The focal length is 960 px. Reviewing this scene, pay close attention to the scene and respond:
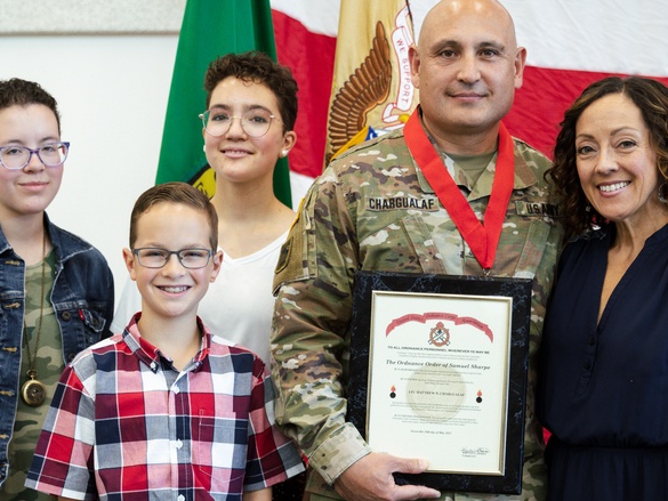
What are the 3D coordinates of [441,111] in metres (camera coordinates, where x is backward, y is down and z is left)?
(-1.88, -0.27, -0.21)

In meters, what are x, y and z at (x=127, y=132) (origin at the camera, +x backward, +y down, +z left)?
(-3.40, -0.42, 0.73)

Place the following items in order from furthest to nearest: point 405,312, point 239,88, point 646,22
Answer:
point 646,22
point 239,88
point 405,312

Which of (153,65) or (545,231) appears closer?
(545,231)

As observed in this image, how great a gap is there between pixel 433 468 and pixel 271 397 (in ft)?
1.17

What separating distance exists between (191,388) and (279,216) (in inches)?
25.0

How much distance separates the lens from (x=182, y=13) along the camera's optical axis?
3.36 meters

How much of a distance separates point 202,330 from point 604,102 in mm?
885

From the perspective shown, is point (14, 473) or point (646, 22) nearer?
point (14, 473)

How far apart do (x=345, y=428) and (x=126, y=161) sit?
1.93m

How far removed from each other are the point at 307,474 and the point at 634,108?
1009mm

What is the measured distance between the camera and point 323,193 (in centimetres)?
191

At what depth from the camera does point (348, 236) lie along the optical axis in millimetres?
1884

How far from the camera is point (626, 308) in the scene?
5.61 feet

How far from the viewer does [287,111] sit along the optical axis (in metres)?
2.30

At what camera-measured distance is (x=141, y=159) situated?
341 cm

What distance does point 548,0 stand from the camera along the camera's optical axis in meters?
3.01

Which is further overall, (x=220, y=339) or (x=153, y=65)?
(x=153, y=65)

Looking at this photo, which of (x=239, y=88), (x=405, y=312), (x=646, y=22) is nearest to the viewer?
(x=405, y=312)

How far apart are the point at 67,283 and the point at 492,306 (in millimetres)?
921

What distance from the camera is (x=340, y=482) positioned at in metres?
1.76

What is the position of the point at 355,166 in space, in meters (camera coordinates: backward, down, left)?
(-1.92, -0.17, -0.04)

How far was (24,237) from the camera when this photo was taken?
2.07 meters
